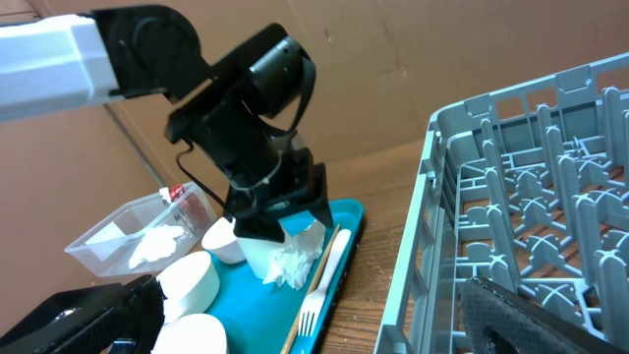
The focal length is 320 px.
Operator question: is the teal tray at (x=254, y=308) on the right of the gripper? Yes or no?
No
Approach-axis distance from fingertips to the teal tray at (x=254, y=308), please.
22.1 centimetres
